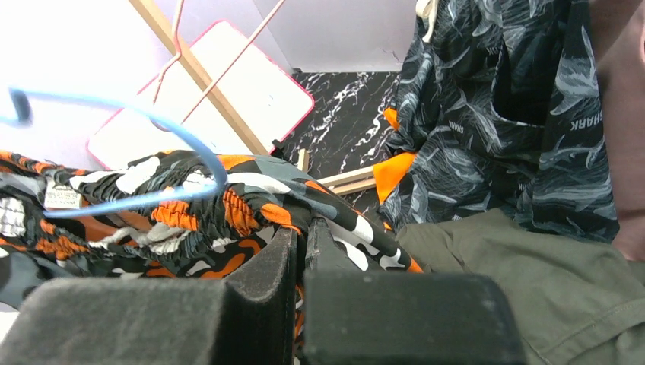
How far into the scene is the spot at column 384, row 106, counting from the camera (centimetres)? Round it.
~73cm

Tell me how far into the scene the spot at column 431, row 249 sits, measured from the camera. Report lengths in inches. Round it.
~16in

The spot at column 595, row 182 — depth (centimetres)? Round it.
~28cm

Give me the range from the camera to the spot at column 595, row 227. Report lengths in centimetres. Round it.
~32cm

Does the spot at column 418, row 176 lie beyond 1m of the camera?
No

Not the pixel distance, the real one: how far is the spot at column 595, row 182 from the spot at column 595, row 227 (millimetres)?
~72mm

